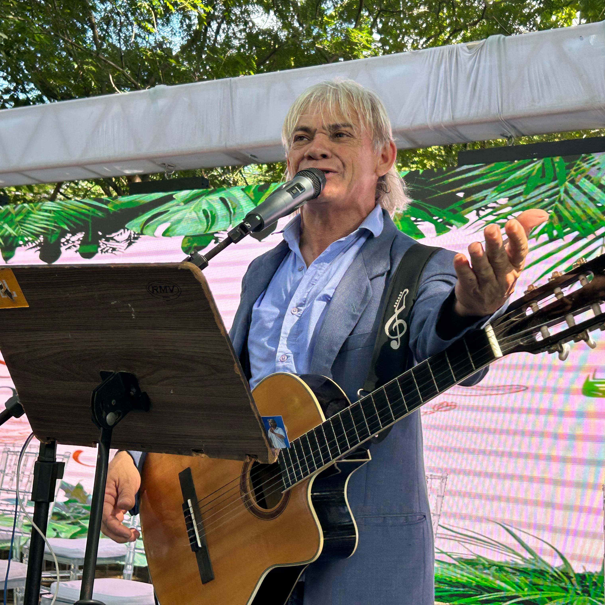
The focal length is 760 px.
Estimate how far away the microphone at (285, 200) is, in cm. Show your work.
Edges: (245, 222), (324, 174)
Actual span across the line of sight ≈ 18.9 cm
Span in the image = √((324 − 245)² + (222 − 174)²) = 92 px
Depth = focal length × actual span ÷ span in the image = 760 × 18.9 ÷ 92 = 156.1 cm
